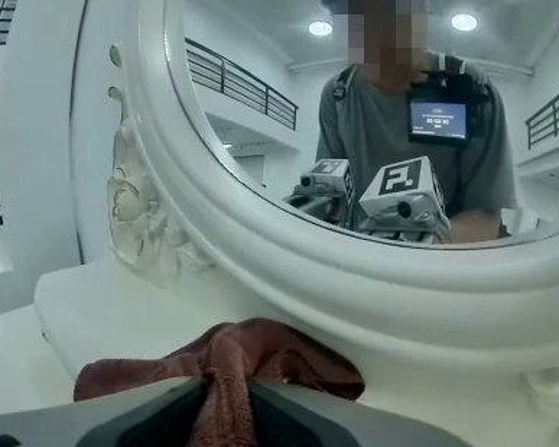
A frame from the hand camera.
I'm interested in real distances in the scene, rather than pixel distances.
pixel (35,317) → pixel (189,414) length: 41 centimeters
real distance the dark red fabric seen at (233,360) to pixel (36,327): 38 centimeters
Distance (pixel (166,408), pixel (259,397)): 4 centimeters
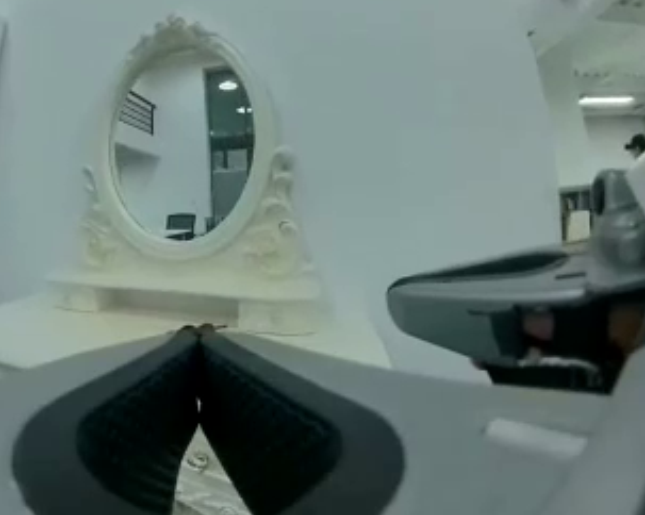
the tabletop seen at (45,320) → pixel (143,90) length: 73 centimeters
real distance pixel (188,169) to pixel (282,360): 85 centimeters
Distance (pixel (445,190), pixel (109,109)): 98 centimeters
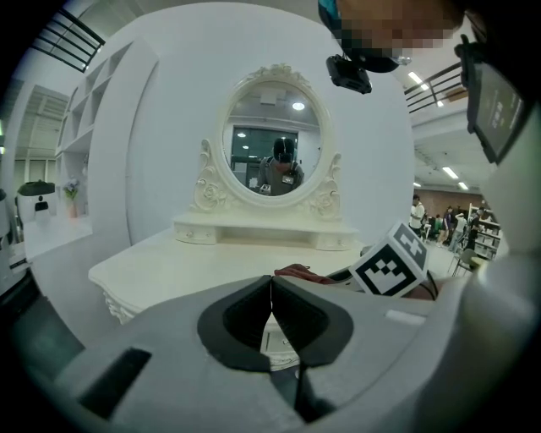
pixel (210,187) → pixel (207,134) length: 26 centimeters
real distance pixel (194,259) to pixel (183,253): 6 centimeters
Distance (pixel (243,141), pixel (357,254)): 69 centimeters
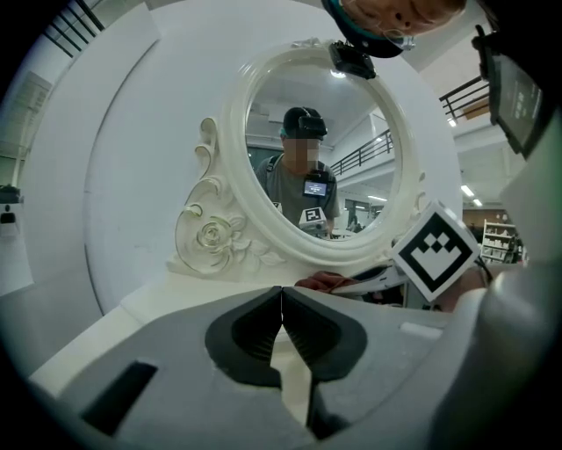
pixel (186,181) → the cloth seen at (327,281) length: 30 centimeters
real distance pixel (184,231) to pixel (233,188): 12 centimeters
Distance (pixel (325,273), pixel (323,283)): 2 centimeters
